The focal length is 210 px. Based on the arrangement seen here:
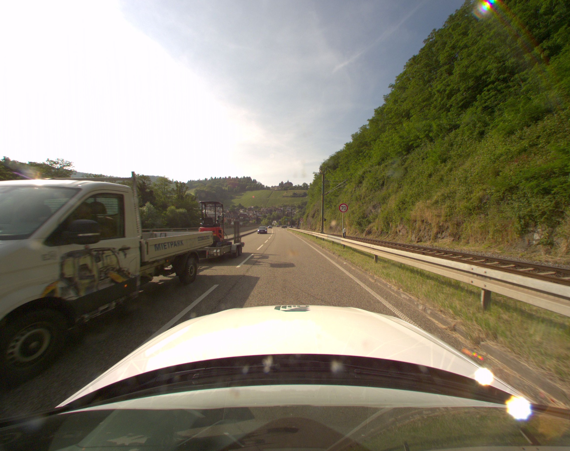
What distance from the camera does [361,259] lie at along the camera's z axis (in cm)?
755

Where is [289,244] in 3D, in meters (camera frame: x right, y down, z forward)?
(0.00, 1.62, 17.39)

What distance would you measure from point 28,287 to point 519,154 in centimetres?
1947

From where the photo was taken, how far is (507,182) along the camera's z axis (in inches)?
463

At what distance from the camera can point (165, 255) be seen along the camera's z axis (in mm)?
4579

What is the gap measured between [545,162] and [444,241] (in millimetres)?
7046

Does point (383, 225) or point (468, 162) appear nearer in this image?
point (468, 162)

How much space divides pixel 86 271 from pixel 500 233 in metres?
17.6

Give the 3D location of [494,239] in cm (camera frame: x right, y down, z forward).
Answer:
(1209, 86, 1253)

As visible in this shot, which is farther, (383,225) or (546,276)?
(383,225)

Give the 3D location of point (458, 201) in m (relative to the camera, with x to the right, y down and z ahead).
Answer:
(12.23, -1.64, 15.36)

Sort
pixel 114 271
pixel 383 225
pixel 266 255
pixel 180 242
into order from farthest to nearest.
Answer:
pixel 383 225 > pixel 266 255 > pixel 180 242 > pixel 114 271

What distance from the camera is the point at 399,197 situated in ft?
75.3

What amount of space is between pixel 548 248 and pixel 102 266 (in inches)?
625

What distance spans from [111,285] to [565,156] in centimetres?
1697

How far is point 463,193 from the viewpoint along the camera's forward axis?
15.4m

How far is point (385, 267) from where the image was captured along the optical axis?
6054 mm

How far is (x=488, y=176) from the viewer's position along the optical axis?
13310mm

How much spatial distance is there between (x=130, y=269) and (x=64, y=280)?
955 millimetres

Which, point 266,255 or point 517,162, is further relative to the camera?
point 517,162

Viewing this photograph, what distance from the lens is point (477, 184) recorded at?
48.3 ft

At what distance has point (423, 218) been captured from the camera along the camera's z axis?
1841 centimetres

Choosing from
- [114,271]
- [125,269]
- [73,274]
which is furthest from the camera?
[125,269]
